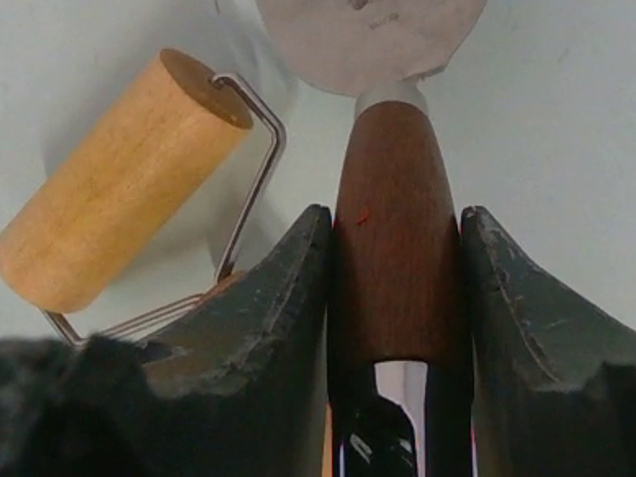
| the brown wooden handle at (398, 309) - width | 21 mm |
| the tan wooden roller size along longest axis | 95 mm |
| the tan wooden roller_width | 37 mm |
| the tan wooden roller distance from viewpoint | 223 mm |
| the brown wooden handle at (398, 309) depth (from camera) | 109 mm |
